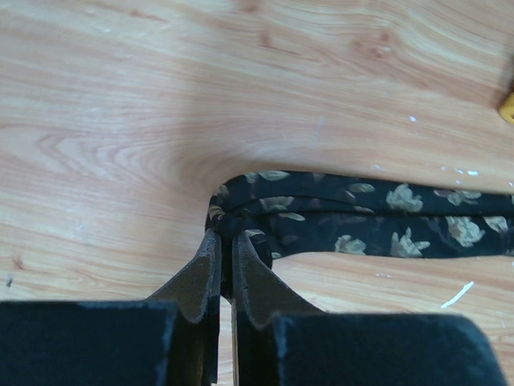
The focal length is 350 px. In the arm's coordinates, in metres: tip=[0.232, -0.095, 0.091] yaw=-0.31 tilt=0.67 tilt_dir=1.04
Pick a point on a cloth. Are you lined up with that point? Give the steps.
Cloth: pixel (301, 211)
Spot straight below the gripper: (206, 193)
Offset right in the picture ≈ 0.064 m
Offset up in the picture ≈ -0.012 m
Picture right, in the arm's axes = (cos(yaw), sin(yaw)) = (cos(-0.31), sin(-0.31)) = (0.952, -0.305)
Picture up, in the arm's axes = (-sin(yaw), cos(yaw)) = (0.305, 0.952)
Move = offset right × picture right + offset up × picture up = 0.064 × (0.952, -0.305) + (-0.012) × (0.305, 0.952) = (0.057, -0.031) m
Goal = tip + move = (0.232, -0.095) + (0.057, -0.031) = (0.289, -0.126) m
Distance to move = √(0.057² + (-0.031)²) = 0.065 m
Lined up (within 0.02 m)? 0.065 ≥ 0.02, so no
